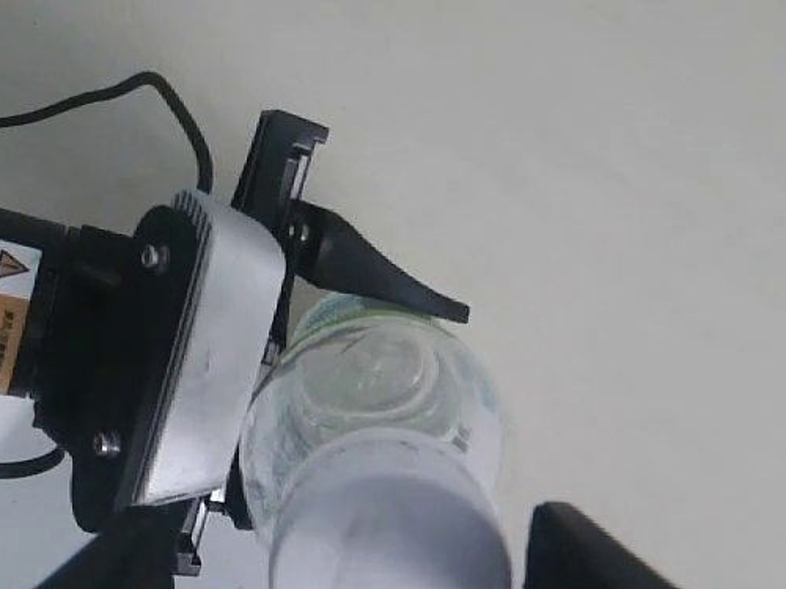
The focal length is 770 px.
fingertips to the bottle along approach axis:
21 mm
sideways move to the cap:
right: 6 mm
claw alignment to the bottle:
right: 4 mm, up: 12 mm
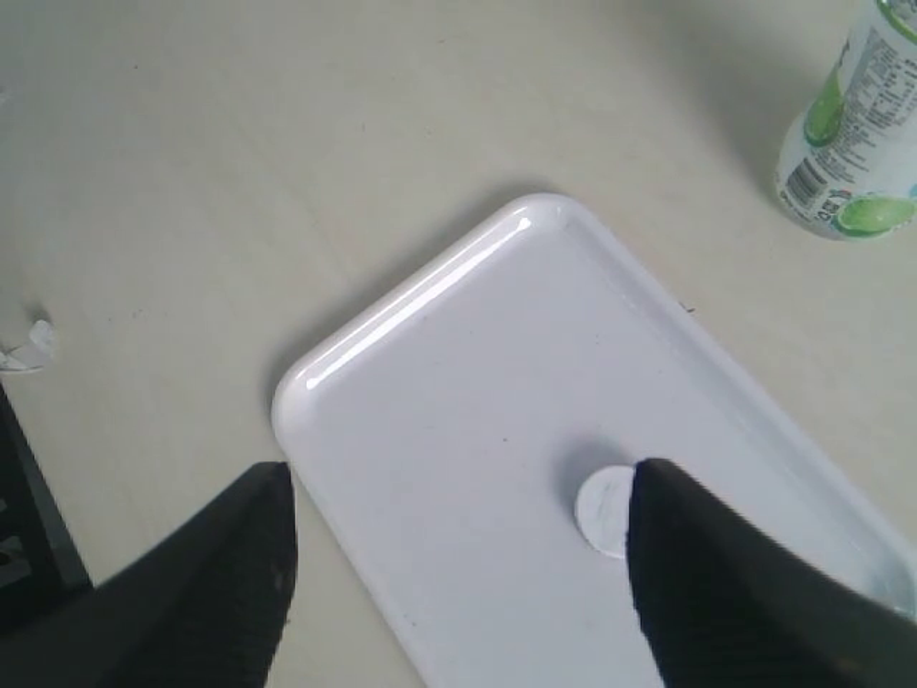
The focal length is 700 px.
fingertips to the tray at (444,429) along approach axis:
210 mm
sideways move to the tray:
left: 5 mm
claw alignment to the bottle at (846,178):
right: 162 mm, up: 24 mm
